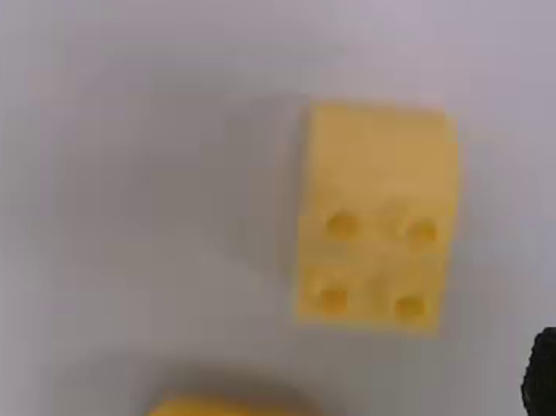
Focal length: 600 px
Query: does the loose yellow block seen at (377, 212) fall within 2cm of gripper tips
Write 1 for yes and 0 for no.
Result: 0
